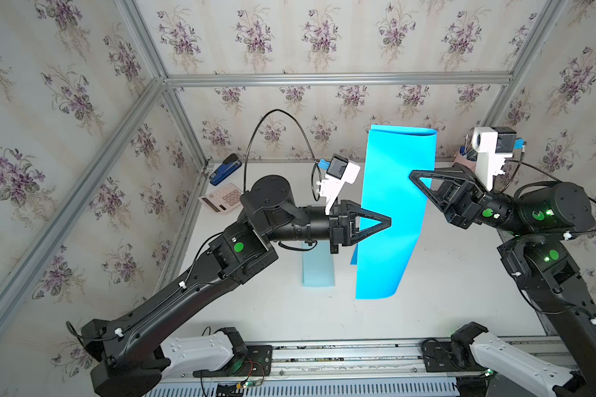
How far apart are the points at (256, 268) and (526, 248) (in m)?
0.408
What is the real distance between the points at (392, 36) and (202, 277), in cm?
87.6
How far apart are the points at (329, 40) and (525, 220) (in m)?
0.774
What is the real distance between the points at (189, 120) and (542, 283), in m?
1.160
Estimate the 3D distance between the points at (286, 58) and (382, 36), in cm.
32.6
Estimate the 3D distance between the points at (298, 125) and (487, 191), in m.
0.292
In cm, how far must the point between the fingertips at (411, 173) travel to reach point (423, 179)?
2.1
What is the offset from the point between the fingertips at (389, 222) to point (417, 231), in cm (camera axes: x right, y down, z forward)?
4.6, 1.6, -0.2
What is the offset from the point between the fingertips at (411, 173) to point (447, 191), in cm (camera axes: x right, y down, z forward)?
5.3, 2.8, -0.6
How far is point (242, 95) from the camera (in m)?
1.037
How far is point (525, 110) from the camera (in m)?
0.952
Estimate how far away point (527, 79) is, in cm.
94.2
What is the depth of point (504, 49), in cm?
91.9
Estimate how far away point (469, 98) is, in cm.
106.0
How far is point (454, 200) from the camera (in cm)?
42.2
